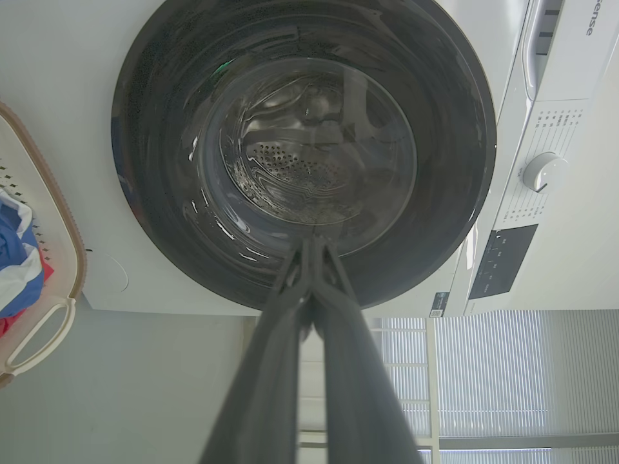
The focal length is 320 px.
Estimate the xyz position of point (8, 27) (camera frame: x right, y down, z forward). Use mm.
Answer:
(-367, -249, 369)

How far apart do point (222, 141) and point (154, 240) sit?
0.179 meters

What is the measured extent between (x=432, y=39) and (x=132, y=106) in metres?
0.357

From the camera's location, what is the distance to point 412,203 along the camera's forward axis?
0.455 m

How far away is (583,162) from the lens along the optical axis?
44.2 cm

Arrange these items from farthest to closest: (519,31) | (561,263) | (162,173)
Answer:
(561,263) → (162,173) → (519,31)

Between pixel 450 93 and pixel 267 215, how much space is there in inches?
13.11

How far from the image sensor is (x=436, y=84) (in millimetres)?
358

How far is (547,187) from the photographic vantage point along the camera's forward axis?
44.5cm

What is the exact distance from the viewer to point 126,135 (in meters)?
0.400

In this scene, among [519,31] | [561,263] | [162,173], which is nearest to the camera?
[519,31]

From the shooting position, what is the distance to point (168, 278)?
58.7 cm

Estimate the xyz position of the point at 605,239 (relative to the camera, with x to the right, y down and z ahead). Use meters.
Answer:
(0.535, 0.014, 0.531)

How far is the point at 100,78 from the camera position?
0.397m

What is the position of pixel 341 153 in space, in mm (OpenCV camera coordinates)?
(47, -119, 474)

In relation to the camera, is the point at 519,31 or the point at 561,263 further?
the point at 561,263

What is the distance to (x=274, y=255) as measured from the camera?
1.753 feet

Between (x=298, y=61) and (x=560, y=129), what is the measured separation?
36.9 centimetres

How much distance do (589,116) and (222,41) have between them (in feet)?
1.605

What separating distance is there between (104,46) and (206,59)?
0.131 meters

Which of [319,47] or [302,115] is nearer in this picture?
[319,47]

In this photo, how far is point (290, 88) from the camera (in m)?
0.427

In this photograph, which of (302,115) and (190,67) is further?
(302,115)
